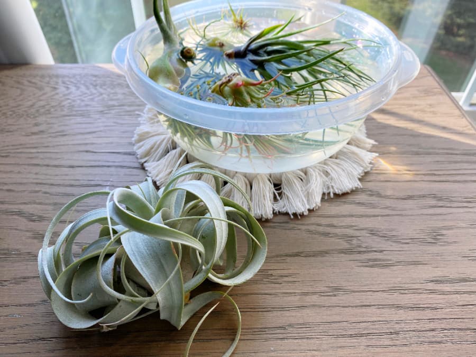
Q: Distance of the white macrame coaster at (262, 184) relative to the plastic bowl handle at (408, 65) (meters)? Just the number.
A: 0.173
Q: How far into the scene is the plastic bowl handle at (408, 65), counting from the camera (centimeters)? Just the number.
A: 56.6
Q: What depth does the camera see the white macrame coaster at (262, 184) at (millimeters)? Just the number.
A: 550
